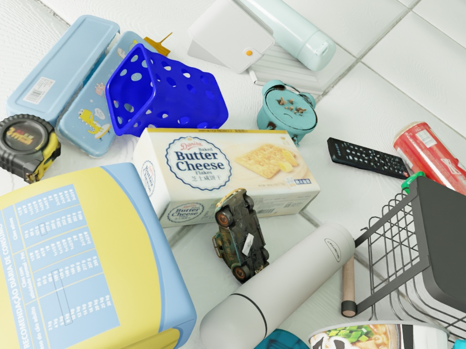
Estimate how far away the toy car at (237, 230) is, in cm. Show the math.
Opposite edges: (224, 196), (248, 279)
True size ≈ 9.4 cm
Apparent size = sqrt((248 - 224)^2 + (279 - 196)^2) = 86 px
Focal length ≈ 450 px
Depth = focal length * true size / apparent size = 450 * 9.4 / 86 = 49.2 cm
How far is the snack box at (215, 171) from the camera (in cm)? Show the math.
Opposite edges: (140, 179), (305, 162)
True size ≈ 20.1 cm
Apparent size = sqrt((305 - 140)^2 + (179 - 162)^2) = 166 px
Depth = focal length * true size / apparent size = 450 * 20.1 / 166 = 54.5 cm
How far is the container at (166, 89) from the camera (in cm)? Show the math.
Opposite edges: (105, 97), (223, 98)
True size ≈ 14.2 cm
Apparent size = sqrt((223 - 105)^2 + (98 - 97)^2) = 118 px
Depth = focal length * true size / apparent size = 450 * 14.2 / 118 = 54.2 cm
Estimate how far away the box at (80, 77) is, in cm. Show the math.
Opposite edges: (115, 22), (58, 136)
True size ≈ 15.9 cm
Apparent size = sqrt((115 - 58)^2 + (136 - 22)^2) = 127 px
Depth = focal length * true size / apparent size = 450 * 15.9 / 127 = 56.3 cm
